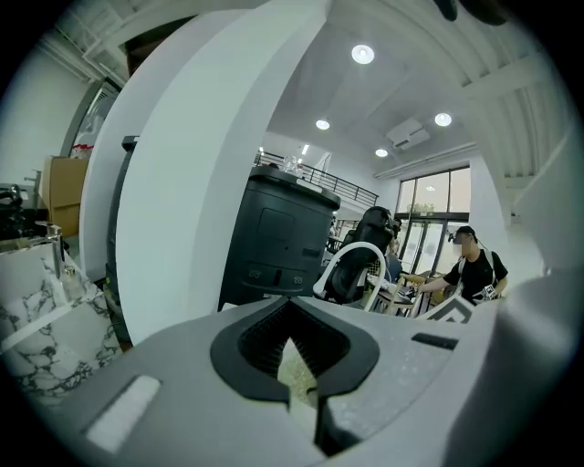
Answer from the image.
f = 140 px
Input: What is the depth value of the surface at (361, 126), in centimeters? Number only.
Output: 410
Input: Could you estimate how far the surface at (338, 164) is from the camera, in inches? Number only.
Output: 225
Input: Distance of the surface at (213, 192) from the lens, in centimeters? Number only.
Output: 22
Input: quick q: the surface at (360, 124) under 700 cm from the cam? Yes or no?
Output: Yes
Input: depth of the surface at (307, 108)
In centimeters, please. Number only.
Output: 398
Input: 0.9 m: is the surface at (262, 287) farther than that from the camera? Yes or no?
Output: No
